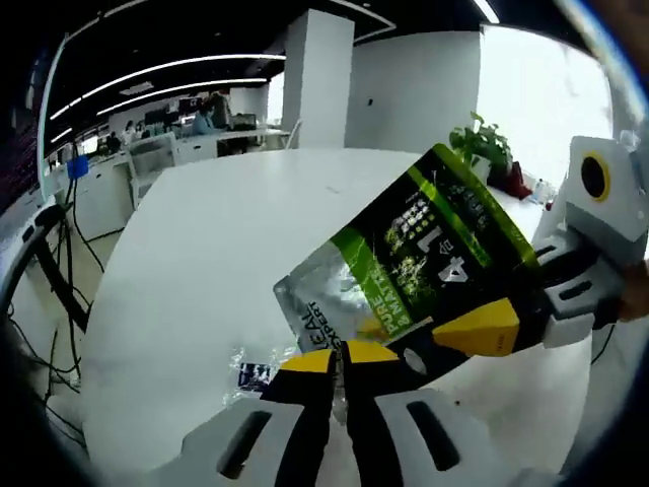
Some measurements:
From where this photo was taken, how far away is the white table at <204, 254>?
0.234 m
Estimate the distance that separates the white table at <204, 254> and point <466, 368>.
0.304 m
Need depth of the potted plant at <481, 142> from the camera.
0.735 m
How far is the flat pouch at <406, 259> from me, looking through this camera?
0.117 m
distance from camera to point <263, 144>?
2.940 m
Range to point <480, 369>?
0.128 m
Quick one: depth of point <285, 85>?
2.393 m
